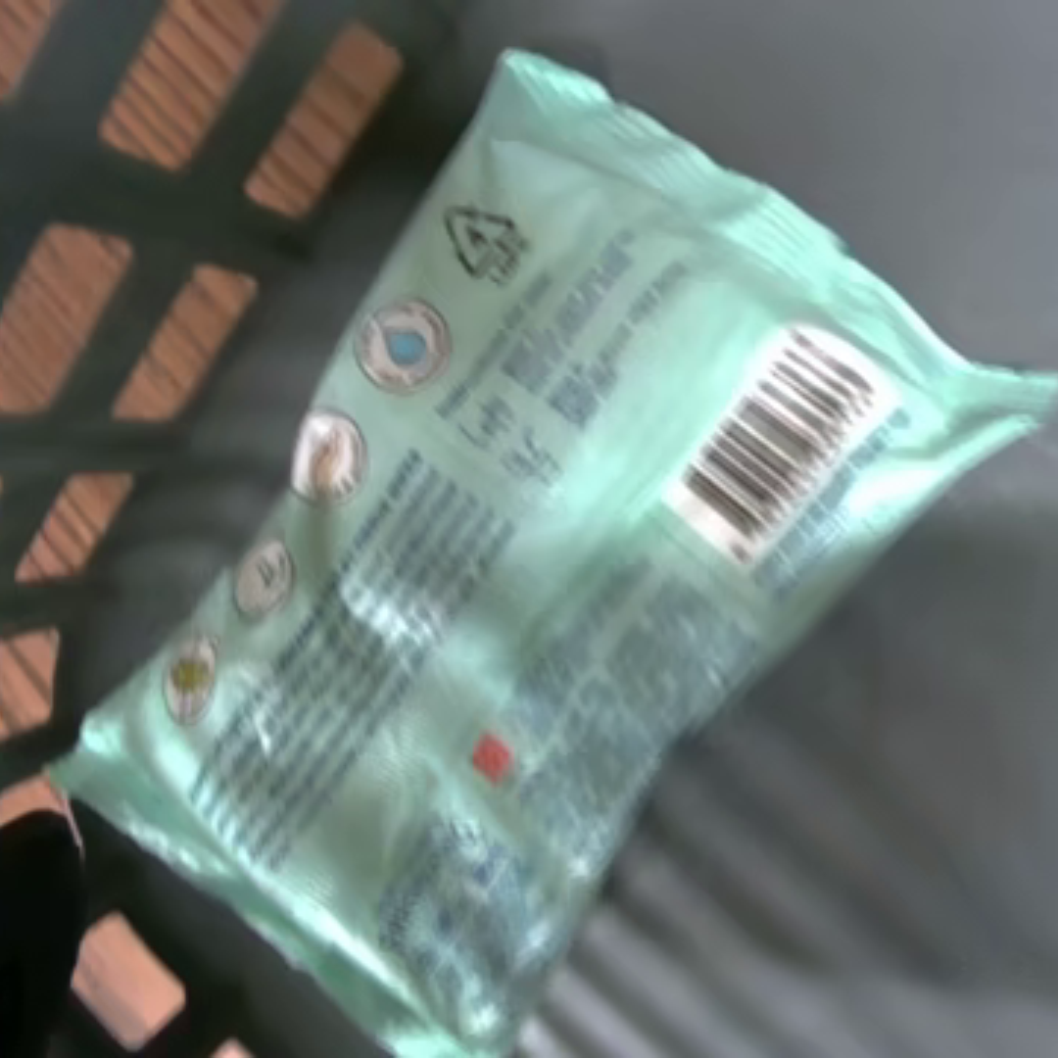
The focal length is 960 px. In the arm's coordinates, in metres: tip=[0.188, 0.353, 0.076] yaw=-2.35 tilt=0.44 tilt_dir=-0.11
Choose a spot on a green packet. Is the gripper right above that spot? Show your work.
Green packet: pixel (642, 415)
Where the gripper would land: (631, 766)
Gap right in the image ≈ 0.000 m
Gap up in the image ≈ 0.046 m
Image right, in the arm's axes = (cos(yaw), sin(yaw)) = (cos(-2.35), sin(-2.35)) = (-0.703, -0.711)
Image up, in the arm's axes = (-sin(yaw), cos(yaw)) = (0.711, -0.703)
Move = gap right × image right + gap up × image up = 0.000 × (-0.703, -0.711) + 0.046 × (0.711, -0.703) = (0.033, -0.032) m
Target = tip + move = (0.188, 0.353) + (0.033, -0.032) = (0.221, 0.321) m
Distance to move = √(0.033² + (-0.032)²) = 0.046 m
Lined up (within 0.02 m)? 0.046 ≥ 0.02, so no
